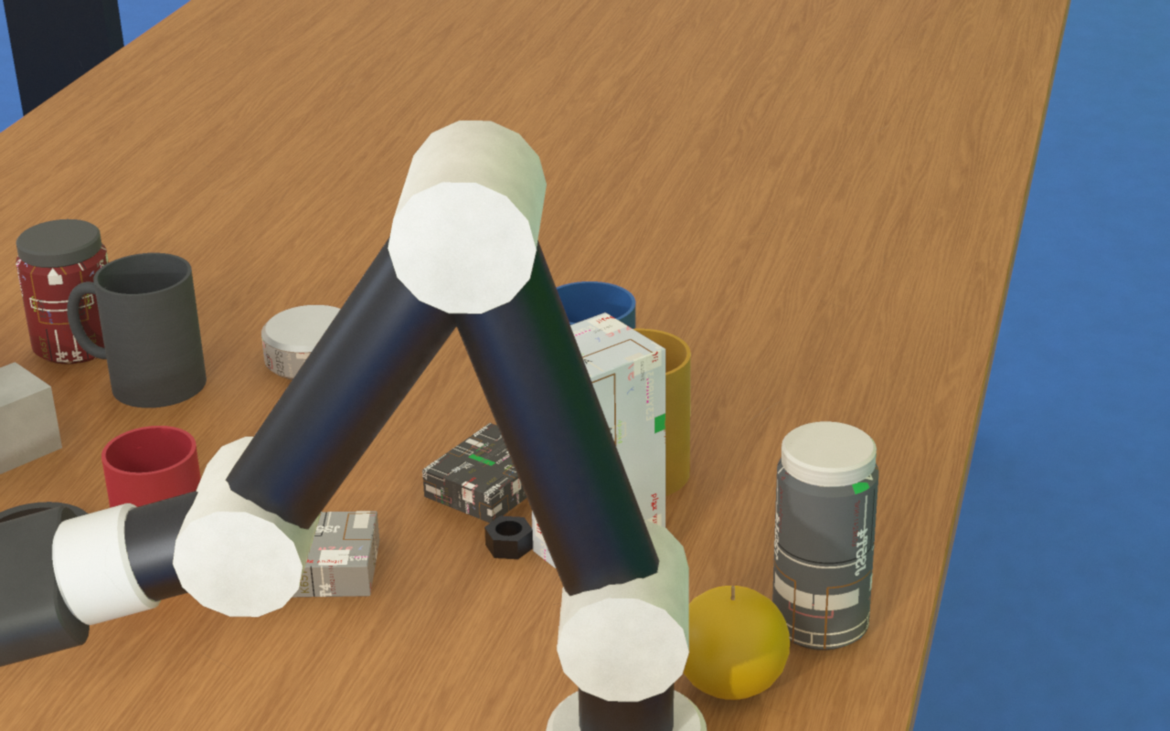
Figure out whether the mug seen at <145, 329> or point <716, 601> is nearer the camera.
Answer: Point <716, 601>
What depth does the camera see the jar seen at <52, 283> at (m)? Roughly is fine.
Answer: 1.7 m
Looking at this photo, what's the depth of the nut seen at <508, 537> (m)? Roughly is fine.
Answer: 1.4 m
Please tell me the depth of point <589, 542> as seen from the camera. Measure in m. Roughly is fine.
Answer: 1.1 m
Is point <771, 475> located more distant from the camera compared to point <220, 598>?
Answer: Yes
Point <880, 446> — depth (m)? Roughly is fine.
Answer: 1.6 m
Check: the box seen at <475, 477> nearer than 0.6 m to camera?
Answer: No
